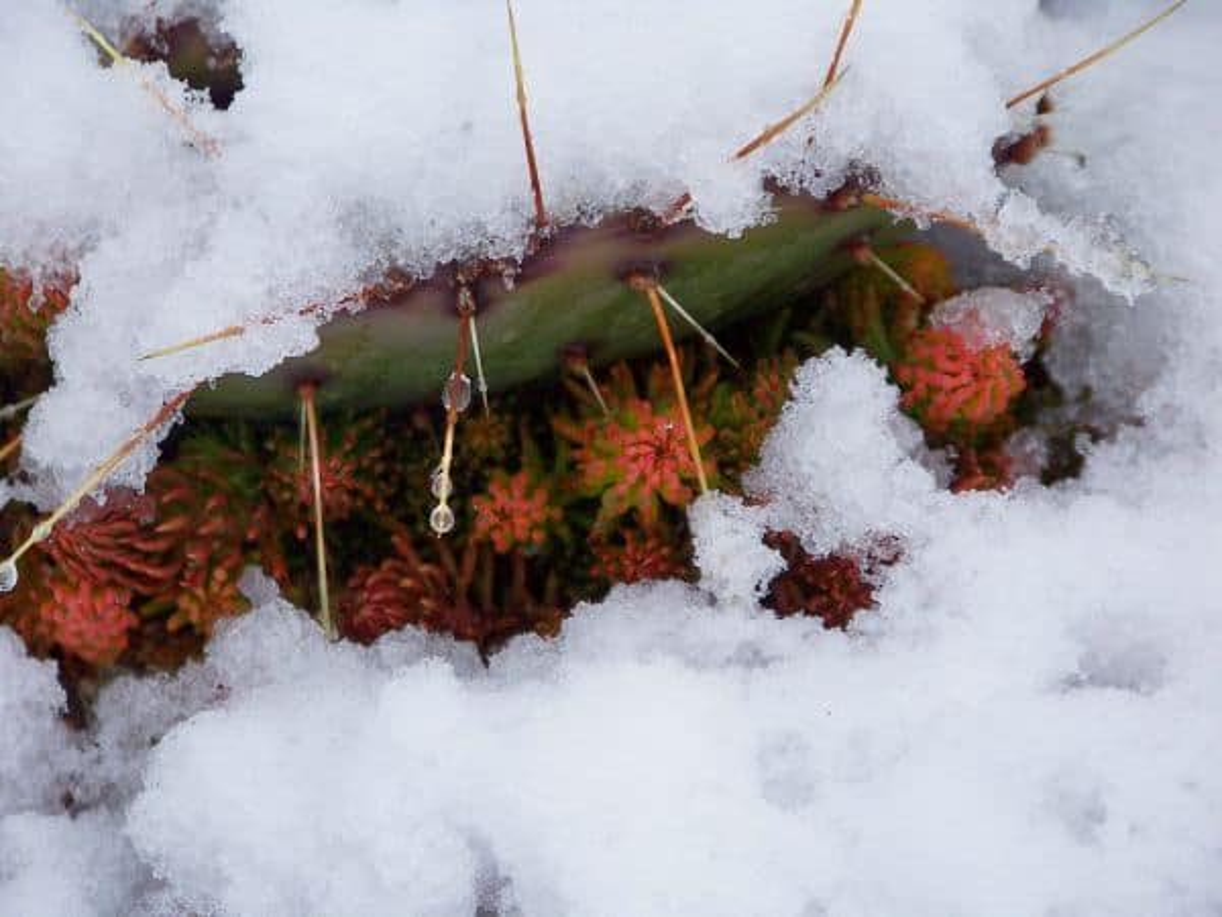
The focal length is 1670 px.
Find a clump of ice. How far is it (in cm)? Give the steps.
Pixel: (994, 318)
Endpoints: (929, 314), (1041, 322)
Size in pixels = √((1041 − 929)² + (322 − 314)²) = 112 px
Actual size ≈ 1.7 cm
Distance = focal length × actual size ÷ size in pixels = 1670 × 1.7 ÷ 112 = 25.3 cm
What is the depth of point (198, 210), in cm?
22.1
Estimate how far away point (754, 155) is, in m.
0.214
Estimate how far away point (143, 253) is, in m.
0.222
